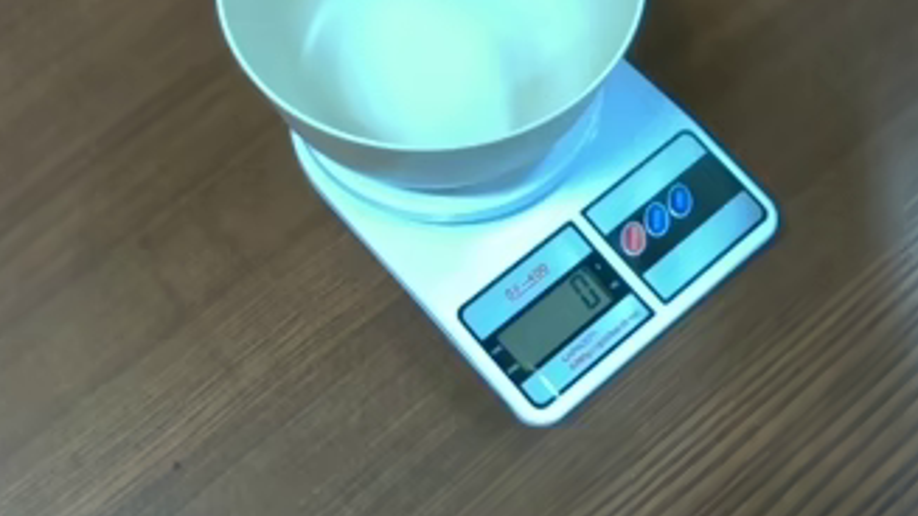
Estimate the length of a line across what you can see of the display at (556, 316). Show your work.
True span ≈ 4.9 cm
Edge pixels: (511, 355), (596, 282)
Apparent span = √((596 − 511)² + (355 − 282)²) = 112 px
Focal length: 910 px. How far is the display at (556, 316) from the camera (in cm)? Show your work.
Depth = focal length × true span ÷ apparent span = 910 × 4.9 ÷ 112 = 39.8 cm
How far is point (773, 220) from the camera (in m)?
0.41
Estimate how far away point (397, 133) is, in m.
0.40
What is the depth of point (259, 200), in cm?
43.4
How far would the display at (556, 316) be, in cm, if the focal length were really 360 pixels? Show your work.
Depth = focal length × true span ÷ apparent span = 360 × 4.9 ÷ 112 = 15.8 cm
